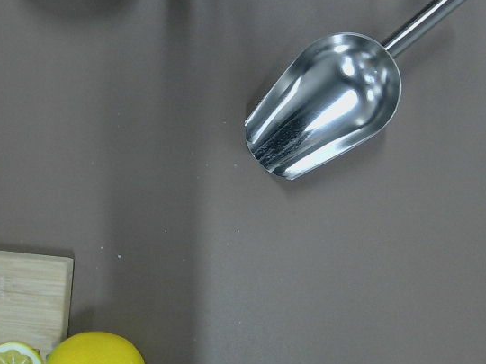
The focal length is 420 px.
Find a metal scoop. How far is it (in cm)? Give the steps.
Location: (334, 99)
Opposite edges: (330, 36), (399, 97)
Size in the image = sqrt((399 - 330)**2 + (97 - 36)**2) = 92 px
Real size ~ 8.0 cm
Depth = focal length * real size / size in the image = 420 * 8.0 / 92 = 36.5 cm
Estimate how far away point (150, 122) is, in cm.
40.6
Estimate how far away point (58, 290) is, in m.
0.388
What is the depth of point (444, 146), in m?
0.393
